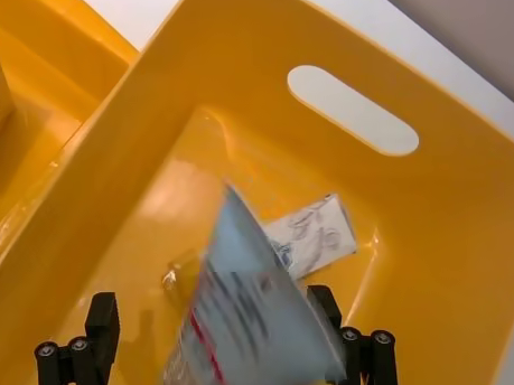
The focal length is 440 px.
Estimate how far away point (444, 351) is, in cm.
21.5
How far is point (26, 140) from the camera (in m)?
0.267
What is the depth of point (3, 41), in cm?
26.4
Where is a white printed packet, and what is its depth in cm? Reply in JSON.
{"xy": [318, 233], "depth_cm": 22.8}
